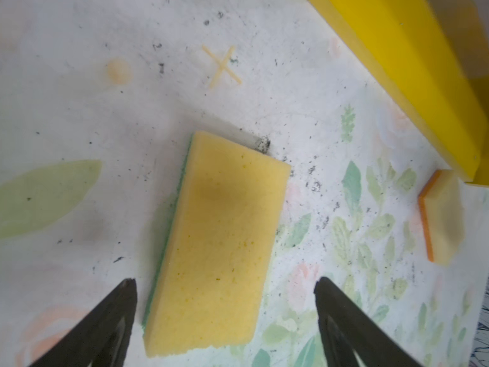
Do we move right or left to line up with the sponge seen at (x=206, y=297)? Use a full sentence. Compared with the jaws, the sponge seen at (x=206, y=297) is off to the left.
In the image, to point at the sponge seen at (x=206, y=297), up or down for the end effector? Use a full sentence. Aiming the end effector at the sponge seen at (x=206, y=297) requires, in the camera image, a move down.
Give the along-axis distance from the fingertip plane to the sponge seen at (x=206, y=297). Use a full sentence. The forward offset of the sponge seen at (x=206, y=297) from the gripper's fingertips along the tool axis is 0.019 m.
